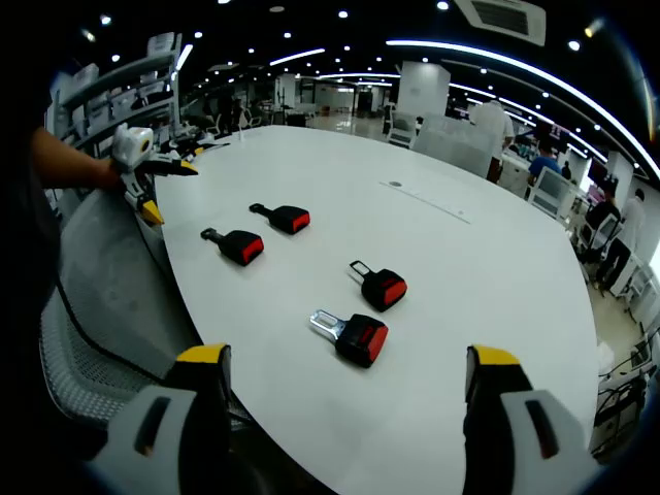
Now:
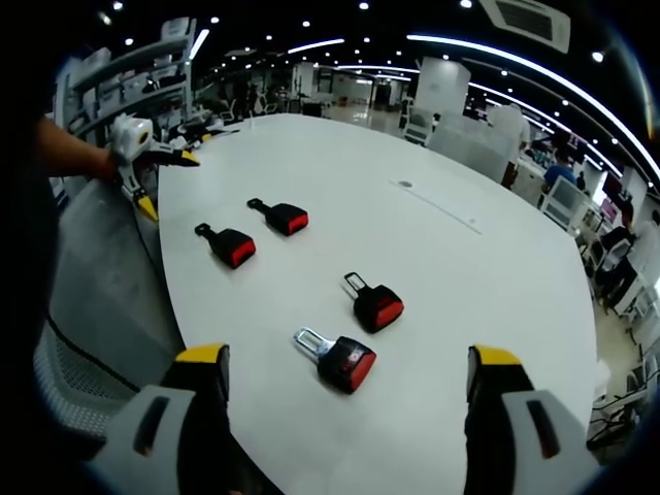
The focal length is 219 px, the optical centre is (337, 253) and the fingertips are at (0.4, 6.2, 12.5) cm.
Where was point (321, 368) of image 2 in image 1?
[338, 345]
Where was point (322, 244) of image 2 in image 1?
[325, 240]
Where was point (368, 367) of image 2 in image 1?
[382, 339]
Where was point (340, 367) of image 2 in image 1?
[357, 340]
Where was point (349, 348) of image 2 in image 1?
[363, 323]
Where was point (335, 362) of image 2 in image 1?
[352, 336]
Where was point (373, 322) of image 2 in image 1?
[381, 301]
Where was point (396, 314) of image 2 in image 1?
[401, 292]
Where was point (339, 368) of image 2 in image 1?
[357, 341]
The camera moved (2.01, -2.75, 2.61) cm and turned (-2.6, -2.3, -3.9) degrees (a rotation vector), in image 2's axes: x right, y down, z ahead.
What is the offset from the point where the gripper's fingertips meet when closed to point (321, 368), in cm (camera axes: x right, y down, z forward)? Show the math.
Match in image 1: (338, 345)
Lens distortion: too large to triangulate
Depth ≈ 19.7 cm
Right of the camera ≈ -1.6 cm
Down from the camera ≈ 11.5 cm
From the fingertips = (right, down, depth) − fingertips = (-1.6, 11.5, 19.7) − (0.4, 6.2, 12.5) = (-2.0, 5.3, 7.2) cm
Between the fingers? no
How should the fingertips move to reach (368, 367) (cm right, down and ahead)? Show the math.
Match in image 1: (382, 339)
Lens distortion: too large to triangulate
Depth ≈ 19.8 cm
Right of the camera ≈ 3.1 cm
Down from the camera ≈ 11.5 cm
From the fingertips = (right, down, depth) − fingertips = (3.1, 11.5, 19.8) − (0.4, 6.2, 12.5) = (2.7, 5.3, 7.3) cm
Between the fingers? no
